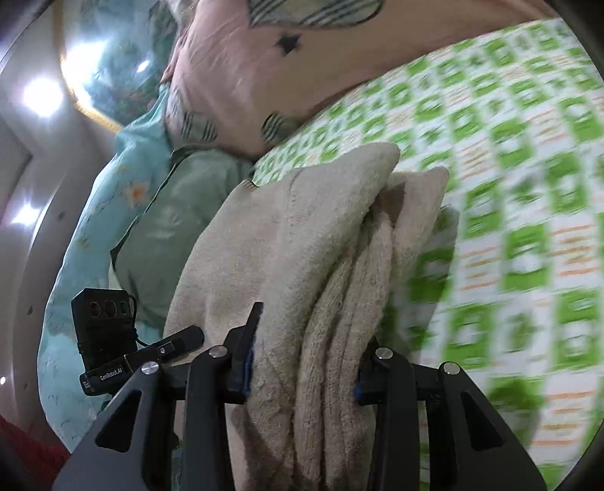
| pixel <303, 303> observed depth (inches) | 3.5 |
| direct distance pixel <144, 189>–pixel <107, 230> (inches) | 7.1 |
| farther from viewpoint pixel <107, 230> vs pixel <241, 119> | pixel <107, 230> |
